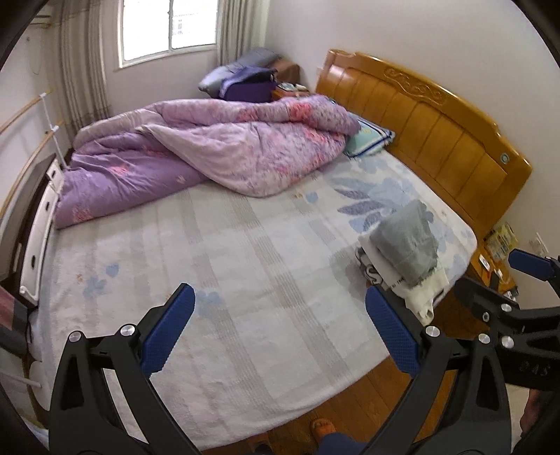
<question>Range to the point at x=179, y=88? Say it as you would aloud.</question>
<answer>two hundred twenty-three centimetres</answer>
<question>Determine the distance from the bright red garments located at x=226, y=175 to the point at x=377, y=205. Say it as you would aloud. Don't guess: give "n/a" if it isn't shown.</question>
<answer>n/a</answer>
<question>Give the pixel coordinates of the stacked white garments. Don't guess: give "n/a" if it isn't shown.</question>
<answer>x=413, y=284</answer>
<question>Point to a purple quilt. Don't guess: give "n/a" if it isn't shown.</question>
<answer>x=217, y=154</answer>
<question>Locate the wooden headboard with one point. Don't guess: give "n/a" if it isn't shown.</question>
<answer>x=437, y=130</answer>
